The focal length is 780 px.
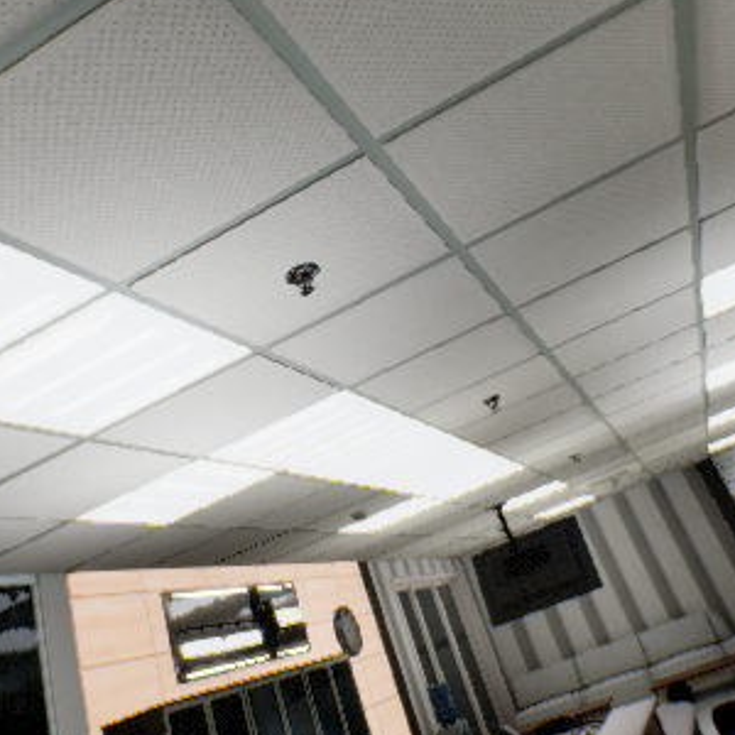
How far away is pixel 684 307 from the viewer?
526cm

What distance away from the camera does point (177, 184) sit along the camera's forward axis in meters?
2.22

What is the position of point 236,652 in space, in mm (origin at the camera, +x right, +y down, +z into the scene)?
(-1257, 2595, 7870)

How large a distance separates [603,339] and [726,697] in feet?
33.1

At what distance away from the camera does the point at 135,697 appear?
255 inches

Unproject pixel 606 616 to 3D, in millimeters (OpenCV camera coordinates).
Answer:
(4190, 4227, 15055)

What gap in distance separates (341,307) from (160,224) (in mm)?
1211

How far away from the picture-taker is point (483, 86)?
7.52 feet

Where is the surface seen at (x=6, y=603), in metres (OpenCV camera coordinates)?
(-2.52, 1.58, 5.66)

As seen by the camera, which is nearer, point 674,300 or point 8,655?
point 674,300

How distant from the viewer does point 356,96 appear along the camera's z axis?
2116 mm

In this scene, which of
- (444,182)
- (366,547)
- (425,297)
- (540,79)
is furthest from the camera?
(366,547)

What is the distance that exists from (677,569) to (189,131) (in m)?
14.6

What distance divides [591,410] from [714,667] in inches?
267

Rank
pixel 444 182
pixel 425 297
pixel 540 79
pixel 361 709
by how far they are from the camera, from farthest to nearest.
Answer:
pixel 361 709
pixel 425 297
pixel 444 182
pixel 540 79

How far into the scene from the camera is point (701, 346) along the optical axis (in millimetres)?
6552

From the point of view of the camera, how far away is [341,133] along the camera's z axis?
88.7 inches

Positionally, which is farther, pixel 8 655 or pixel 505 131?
pixel 8 655

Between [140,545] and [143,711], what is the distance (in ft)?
3.62

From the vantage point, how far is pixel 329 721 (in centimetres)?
794

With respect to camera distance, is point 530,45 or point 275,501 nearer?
point 530,45

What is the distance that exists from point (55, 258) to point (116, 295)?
1.08ft

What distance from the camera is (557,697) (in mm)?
14697
